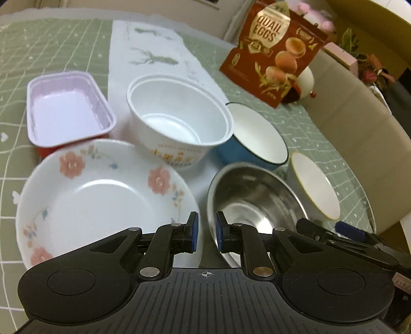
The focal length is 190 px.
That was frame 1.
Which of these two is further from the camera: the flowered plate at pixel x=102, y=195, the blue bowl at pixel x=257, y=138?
The blue bowl
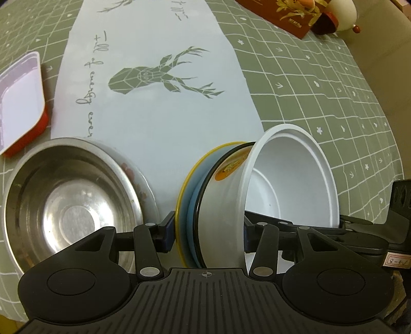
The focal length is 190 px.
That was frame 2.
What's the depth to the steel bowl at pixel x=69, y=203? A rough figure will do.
Approximately 7 inches
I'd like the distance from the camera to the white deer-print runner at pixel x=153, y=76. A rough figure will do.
Approximately 9 inches
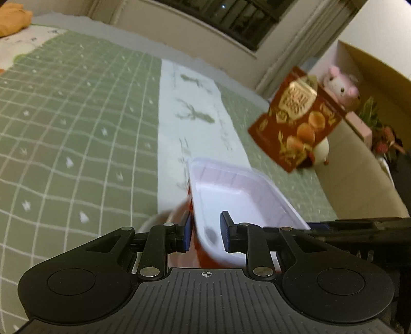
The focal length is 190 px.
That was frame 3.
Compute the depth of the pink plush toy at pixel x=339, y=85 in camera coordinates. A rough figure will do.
Approximately 43 inches
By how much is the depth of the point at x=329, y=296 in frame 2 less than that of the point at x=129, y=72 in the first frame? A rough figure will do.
12 inches
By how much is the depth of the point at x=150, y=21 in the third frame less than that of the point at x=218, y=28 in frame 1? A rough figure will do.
9 inches
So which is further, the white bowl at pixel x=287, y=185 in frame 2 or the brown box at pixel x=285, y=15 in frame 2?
The brown box
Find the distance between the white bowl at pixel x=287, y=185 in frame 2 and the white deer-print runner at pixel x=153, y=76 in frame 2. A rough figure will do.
Approximately 9 inches
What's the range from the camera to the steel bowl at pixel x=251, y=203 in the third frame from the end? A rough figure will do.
Approximately 10 inches
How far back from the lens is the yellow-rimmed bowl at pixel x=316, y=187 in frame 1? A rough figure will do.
Approximately 14 inches
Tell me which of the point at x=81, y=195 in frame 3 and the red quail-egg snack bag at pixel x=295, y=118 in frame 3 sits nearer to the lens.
The point at x=81, y=195 in frame 3
